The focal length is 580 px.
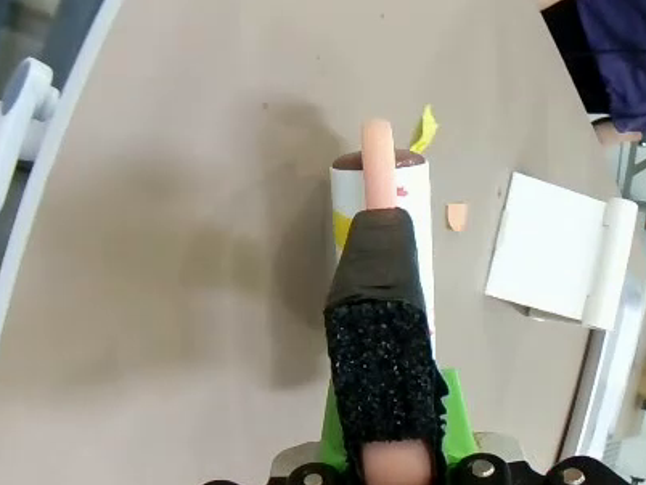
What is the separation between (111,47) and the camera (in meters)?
0.180

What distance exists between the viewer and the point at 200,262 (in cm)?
22.5

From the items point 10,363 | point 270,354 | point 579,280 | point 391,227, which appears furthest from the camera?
point 579,280

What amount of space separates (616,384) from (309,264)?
3.134ft

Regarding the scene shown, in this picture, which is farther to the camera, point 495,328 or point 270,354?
point 495,328

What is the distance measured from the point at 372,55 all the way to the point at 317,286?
0.120 m

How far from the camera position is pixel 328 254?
0.284m

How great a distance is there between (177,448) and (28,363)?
0.262 feet

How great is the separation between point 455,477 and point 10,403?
14.6 centimetres

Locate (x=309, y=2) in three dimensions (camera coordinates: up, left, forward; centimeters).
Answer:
(10.7, 0.7, 24.5)

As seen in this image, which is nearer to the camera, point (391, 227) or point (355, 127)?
point (391, 227)

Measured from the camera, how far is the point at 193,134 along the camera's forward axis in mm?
213

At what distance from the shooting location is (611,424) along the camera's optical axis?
102.9 cm

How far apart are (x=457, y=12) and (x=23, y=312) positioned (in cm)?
30.2

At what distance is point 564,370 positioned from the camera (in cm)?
67.7

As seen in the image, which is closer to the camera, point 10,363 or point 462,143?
point 10,363

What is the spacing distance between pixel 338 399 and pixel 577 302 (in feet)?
1.247

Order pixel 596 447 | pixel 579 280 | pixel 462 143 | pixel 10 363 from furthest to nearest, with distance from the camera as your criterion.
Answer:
pixel 596 447 → pixel 579 280 → pixel 462 143 → pixel 10 363

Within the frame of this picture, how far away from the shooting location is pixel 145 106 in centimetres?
19.5

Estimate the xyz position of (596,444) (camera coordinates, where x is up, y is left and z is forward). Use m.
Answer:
(-0.384, -0.517, 0.972)

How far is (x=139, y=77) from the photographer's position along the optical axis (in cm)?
19.0

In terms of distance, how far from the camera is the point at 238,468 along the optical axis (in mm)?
256

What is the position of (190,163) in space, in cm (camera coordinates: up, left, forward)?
(3.0, 5.0, 21.4)
